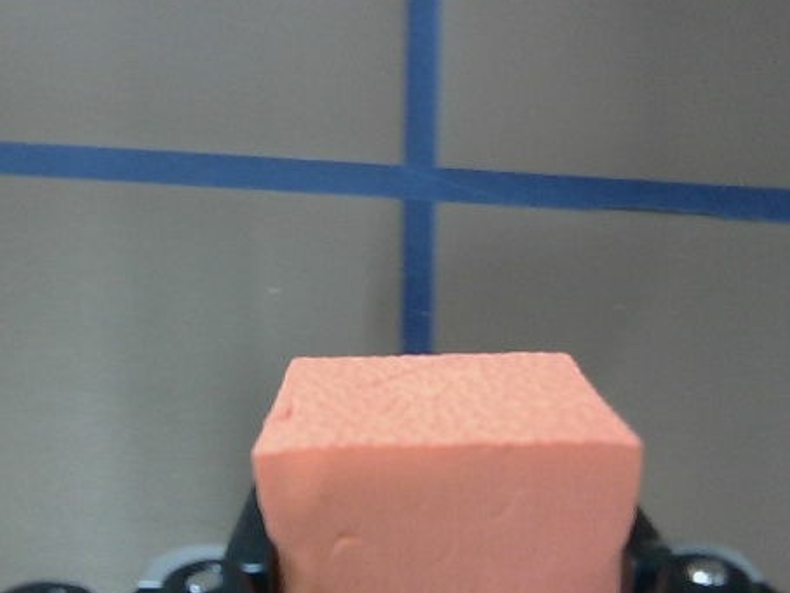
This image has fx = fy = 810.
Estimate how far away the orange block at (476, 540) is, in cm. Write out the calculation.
Real size ~ 5.3 cm
Endpoints: (275, 540), (623, 540)
Size in the image = 623 - 275 = 348 px
Depth = focal length * real size / size in the image = 810 * 5.3 / 348 = 12.3 cm
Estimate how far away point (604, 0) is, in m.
0.23
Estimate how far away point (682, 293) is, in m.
0.24
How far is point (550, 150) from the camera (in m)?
0.24
